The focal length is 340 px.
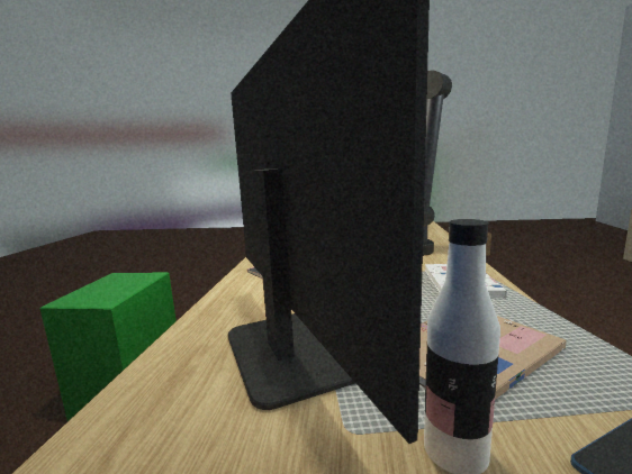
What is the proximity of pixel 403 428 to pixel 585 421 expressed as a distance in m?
0.26

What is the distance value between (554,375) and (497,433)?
15.0 centimetres

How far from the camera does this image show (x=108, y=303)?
1.20 m

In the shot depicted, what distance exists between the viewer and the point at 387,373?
26.5cm

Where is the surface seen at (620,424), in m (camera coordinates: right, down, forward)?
(0.322, 0.199, 0.370)

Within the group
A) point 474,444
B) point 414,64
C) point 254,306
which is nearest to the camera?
point 414,64

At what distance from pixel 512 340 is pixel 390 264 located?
382mm

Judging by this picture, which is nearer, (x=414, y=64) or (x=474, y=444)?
(x=414, y=64)

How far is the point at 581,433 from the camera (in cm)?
35.9

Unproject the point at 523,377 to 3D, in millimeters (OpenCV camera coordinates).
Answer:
(266, 182, 445)

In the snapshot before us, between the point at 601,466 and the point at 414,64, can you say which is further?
the point at 601,466

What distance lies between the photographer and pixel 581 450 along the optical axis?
0.33 m

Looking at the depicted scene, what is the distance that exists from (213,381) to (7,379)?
1859 millimetres

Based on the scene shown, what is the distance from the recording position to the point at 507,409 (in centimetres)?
39.4

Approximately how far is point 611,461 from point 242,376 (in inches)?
15.51

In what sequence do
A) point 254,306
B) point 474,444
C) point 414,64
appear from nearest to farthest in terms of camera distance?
point 414,64, point 474,444, point 254,306

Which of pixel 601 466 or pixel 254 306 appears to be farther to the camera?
pixel 254 306

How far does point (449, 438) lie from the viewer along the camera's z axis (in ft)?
1.02

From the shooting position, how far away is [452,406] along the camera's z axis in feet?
0.99

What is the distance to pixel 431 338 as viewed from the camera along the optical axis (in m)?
0.31

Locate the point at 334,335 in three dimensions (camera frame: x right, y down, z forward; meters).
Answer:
(0.019, 0.102, 0.352)

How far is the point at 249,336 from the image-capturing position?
55.7 cm

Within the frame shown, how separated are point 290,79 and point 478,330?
0.31 m
